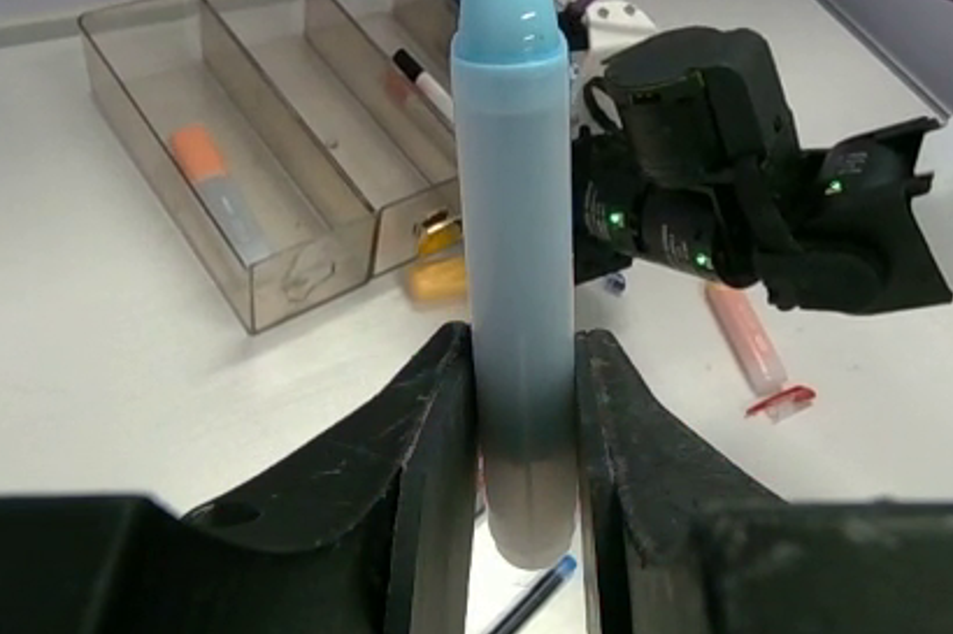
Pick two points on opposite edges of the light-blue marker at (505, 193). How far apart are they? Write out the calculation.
Actual size ≈ 1.4 cm
Opposite edges: (461, 195), (570, 192)
Apparent size = √((570 − 461)² + (195 − 192)²) = 109 px
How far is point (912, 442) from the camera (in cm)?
57.5
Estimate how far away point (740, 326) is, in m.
0.59
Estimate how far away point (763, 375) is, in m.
0.57
